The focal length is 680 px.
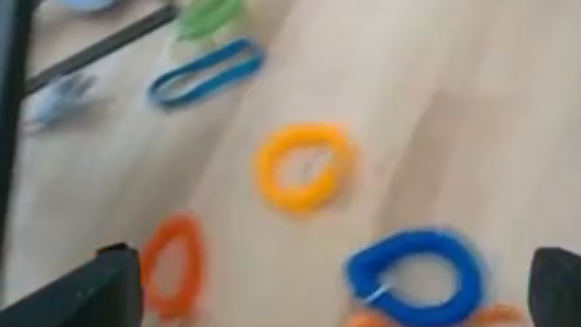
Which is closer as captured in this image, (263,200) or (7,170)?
(7,170)

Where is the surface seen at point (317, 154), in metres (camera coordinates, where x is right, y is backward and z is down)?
(0.013, -0.340, -0.005)

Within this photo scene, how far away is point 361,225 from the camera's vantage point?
30.9 cm

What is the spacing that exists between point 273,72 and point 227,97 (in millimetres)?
31

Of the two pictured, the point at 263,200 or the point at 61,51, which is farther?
the point at 61,51

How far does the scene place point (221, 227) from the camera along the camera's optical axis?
34.5 centimetres

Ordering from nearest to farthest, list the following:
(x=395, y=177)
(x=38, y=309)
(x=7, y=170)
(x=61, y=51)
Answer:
(x=38, y=309) → (x=7, y=170) → (x=395, y=177) → (x=61, y=51)

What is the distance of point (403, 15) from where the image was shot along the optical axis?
14.35 inches

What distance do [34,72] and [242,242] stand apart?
0.850 ft

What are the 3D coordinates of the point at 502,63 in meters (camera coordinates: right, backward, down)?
(0.099, -0.320, -0.047)

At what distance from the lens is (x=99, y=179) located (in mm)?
407

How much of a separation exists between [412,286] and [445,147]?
0.222 feet

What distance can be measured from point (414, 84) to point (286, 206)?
87mm

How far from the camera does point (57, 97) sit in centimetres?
45.3

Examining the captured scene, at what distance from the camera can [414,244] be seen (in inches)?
11.26

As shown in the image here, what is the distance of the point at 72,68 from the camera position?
1.574 ft

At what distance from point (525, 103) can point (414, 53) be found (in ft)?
0.221

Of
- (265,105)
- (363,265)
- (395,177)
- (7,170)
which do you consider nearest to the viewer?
(7,170)

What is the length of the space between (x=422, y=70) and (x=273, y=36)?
0.334 feet

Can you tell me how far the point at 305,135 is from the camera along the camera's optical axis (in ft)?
1.135

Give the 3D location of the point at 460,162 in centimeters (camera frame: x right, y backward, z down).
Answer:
(7.5, -30.4, -0.1)

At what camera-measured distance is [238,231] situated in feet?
1.114
